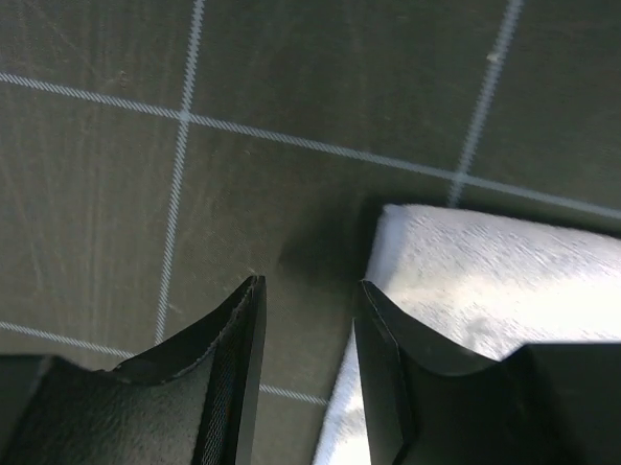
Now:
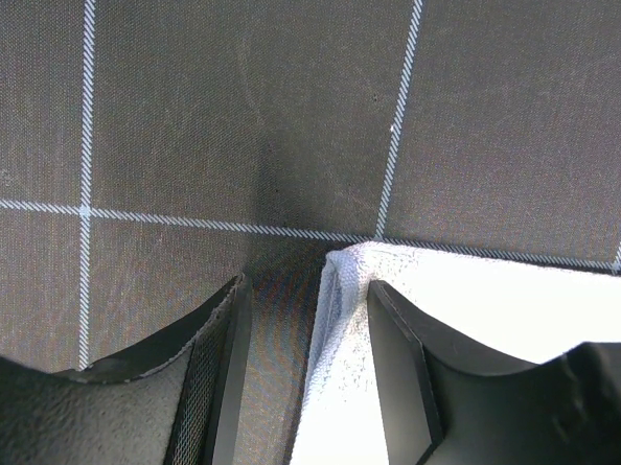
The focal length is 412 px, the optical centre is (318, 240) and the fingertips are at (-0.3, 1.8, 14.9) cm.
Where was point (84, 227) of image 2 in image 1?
[182, 131]
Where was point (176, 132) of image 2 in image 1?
[274, 45]
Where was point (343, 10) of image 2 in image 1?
out of view
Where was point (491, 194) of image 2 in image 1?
[596, 142]
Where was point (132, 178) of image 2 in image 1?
[229, 88]
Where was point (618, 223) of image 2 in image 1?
out of view
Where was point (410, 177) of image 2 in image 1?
[504, 112]
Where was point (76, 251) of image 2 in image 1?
[173, 154]
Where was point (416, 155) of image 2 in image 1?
[515, 89]
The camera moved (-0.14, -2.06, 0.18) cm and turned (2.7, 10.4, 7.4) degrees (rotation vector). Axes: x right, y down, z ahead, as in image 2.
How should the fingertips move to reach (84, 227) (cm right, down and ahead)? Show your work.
Same point in image 1: (182, 131)
Lens distortion: small
With the camera's turn undone = (182, 131) rotated by (-2.7, -10.4, -7.4) degrees = (82, 168)
Shift in y = 168 - 227 = -59 px
Pixels from centre = 168 - 240 = -72 px
Depth = (focal length · move down - pixels from centre · move ahead) / shift = (412 · (-2.06) - (-72) · 0.18) / (-59) = (-848.72 - (-12.96)) / (-59) = -835.76 / (-59) = 14.2 cm
Right of the camera = (x - centre x) · depth / focal length = (84 - 318) · 14.2 / 412 = -8.1 cm
Down from the camera = (y - centre y) · depth / focal length = (227 - 240) · 14.2 / 412 = -0.4 cm
Offset = (right, down, depth) - fingertips = (-8.1, -0.4, 14.2) - (-0.3, 1.8, 14.9) = (-7.8, -2.2, -0.7) cm
Between the fingers? no
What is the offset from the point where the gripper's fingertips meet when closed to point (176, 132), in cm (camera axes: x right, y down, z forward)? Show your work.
Same point in image 1: (274, 45)
Lens distortion: small
With the camera's turn undone = (274, 45) rotated by (-2.7, -10.4, -7.4) degrees = (173, 73)
Shift in y = 73 - 132 = -59 px
Pixels from centre = 73 - 240 = -167 px
Depth = (focal length · move down - pixels from centre · move ahead) / shift = (412 · (-2.06) - (-167) · 0.18) / (-59) = (-848.72 - (-30.06)) / (-59) = -818.66 / (-59) = 13.9 cm
Right of the camera = (x - centre x) · depth / focal length = (176 - 318) · 13.9 / 412 = -4.8 cm
Down from the camera = (y - centre y) · depth / focal length = (132 - 240) · 13.9 / 412 = -3.6 cm
Offset = (right, down, depth) - fingertips = (-4.8, -3.6, 13.9) - (-0.3, 1.8, 14.9) = (-4.5, -5.4, -1.0) cm
Between the fingers? no
